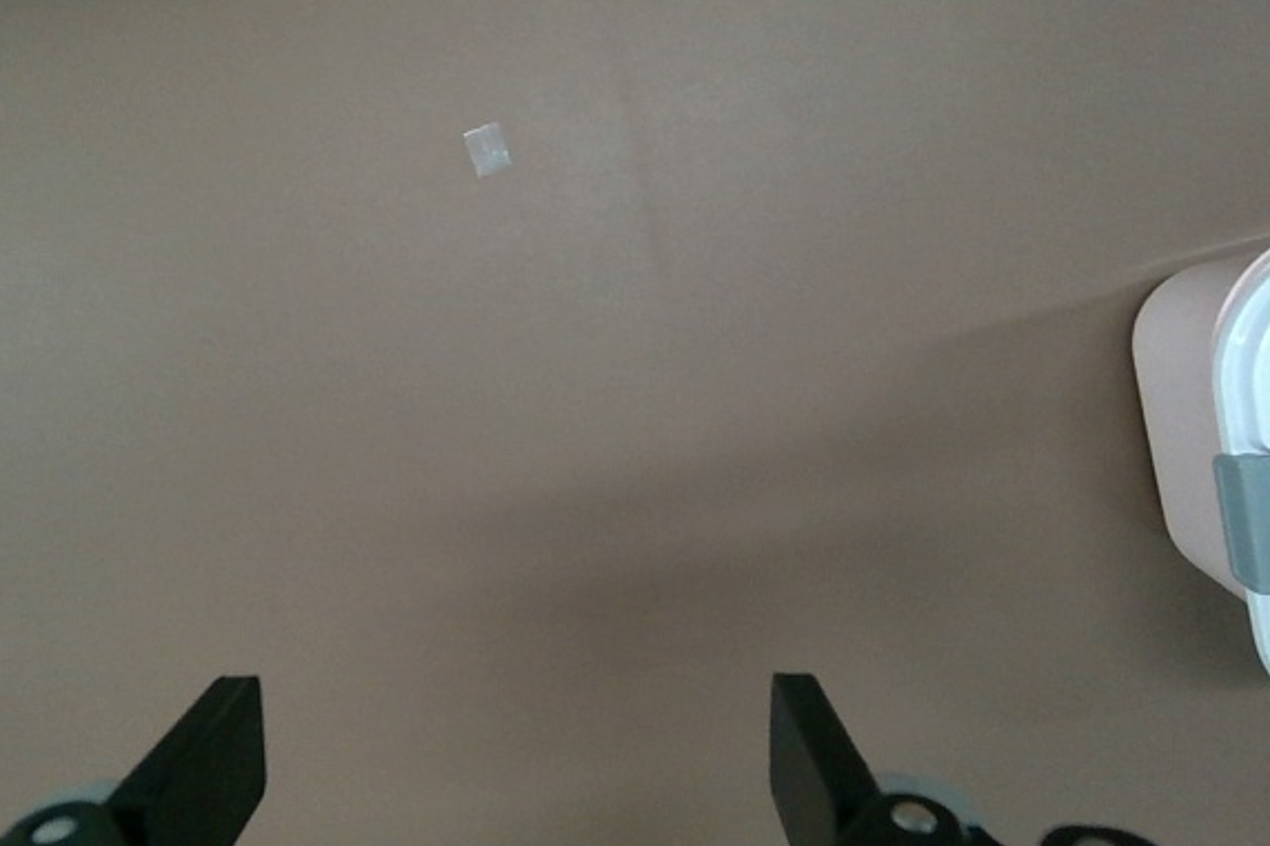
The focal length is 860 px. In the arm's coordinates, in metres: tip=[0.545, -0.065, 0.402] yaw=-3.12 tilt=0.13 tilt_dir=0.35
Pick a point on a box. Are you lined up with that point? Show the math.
Box: pixel (1188, 405)
Spot straight below the gripper: (629, 393)
Offset right in the picture ≈ 0.282 m
Offset up in the picture ≈ 0.004 m
Picture right, in the arm's axes = (cos(yaw), sin(yaw)) = (cos(-3.12), sin(-3.12)) = (-1.000, -0.022)
Picture up, in the arm's axes = (-sin(yaw), cos(yaw)) = (0.022, -1.000)
Move = offset right × picture right + offset up × picture up = 0.282 × (-1.000, -0.022) + 0.004 × (0.022, -1.000) = (-0.282, -0.010) m
Target = tip + move = (0.545, -0.065) + (-0.282, -0.010) = (0.263, -0.075) m
Distance to move = √((-0.282)² + (-0.010)²) = 0.282 m
Lined up (within 0.02 m)? 0.282 ≥ 0.02, so no
